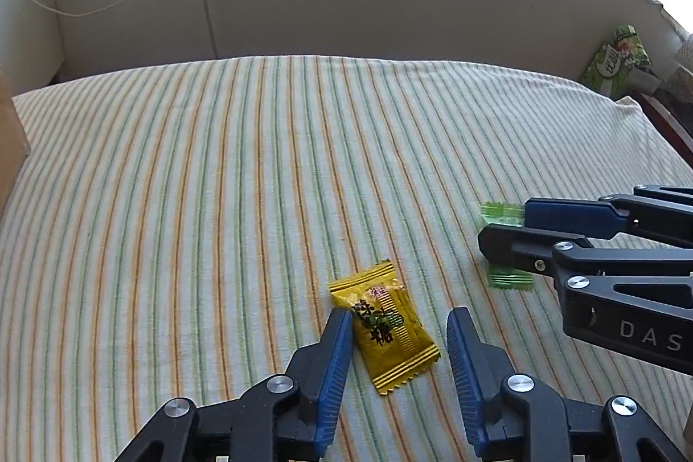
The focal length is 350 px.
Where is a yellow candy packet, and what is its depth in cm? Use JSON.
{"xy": [395, 343], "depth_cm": 12.3}
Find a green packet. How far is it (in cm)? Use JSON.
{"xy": [503, 277], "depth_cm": 16.1}
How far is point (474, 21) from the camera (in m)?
0.59
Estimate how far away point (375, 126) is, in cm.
20.1
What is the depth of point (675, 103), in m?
0.83
